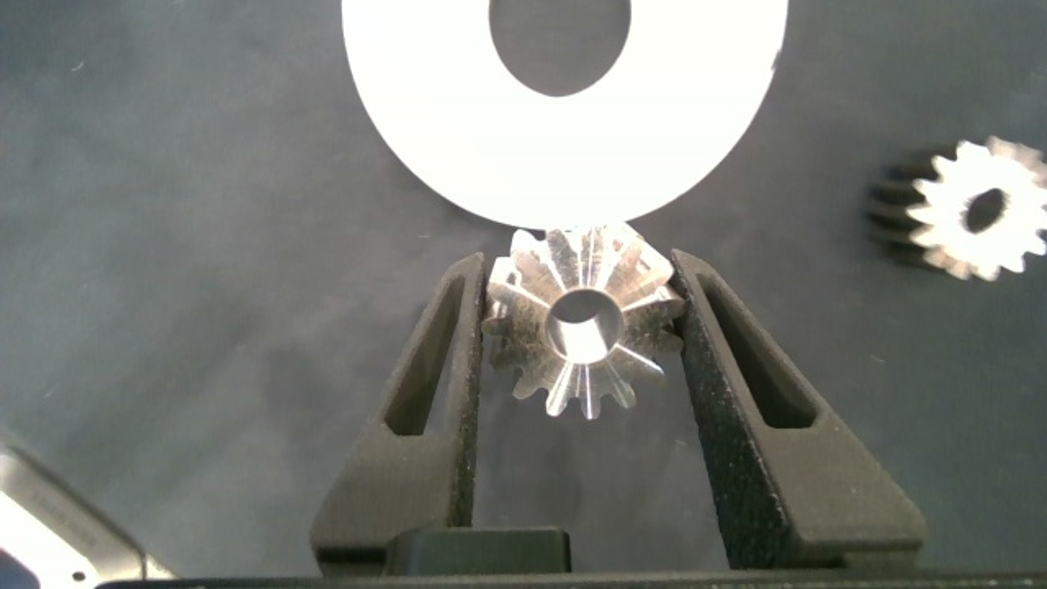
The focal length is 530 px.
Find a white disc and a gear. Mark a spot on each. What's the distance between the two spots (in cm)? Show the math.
White disc: pixel (576, 161), depth: about 17.7 cm
Gear: pixel (961, 215), depth: about 16.2 cm
Difference in the image plane: about 11.8 cm
Depth difference = 17.7 - 16.2 = 1.5 cm
Distance = sqrt(difference in the image plane^2 + depth difference^2) = sqrt(11.8^2 + 1.5^2) = 11.9 cm
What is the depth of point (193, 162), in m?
0.191
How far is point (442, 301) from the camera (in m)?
0.101
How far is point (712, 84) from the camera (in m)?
0.170
